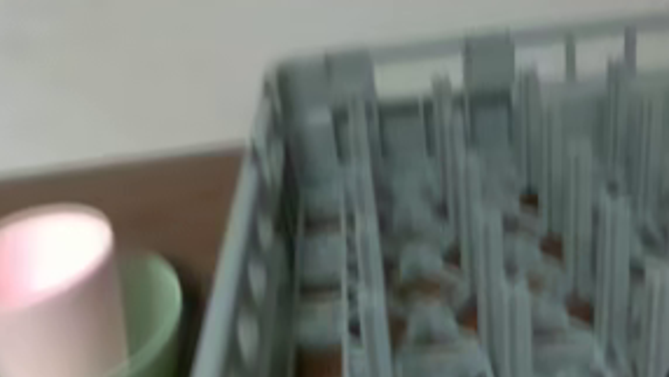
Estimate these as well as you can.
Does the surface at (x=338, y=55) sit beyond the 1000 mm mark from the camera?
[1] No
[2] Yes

[1] No

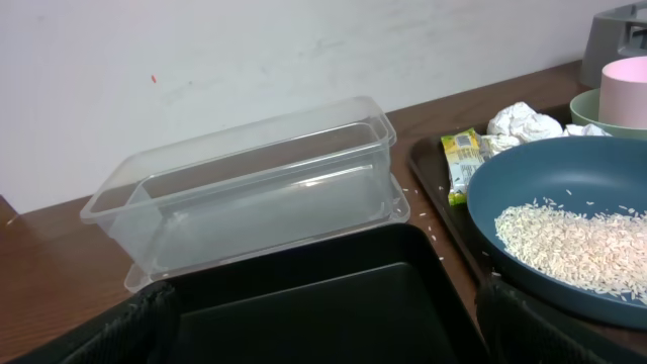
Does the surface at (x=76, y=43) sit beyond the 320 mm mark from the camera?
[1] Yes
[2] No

[1] Yes

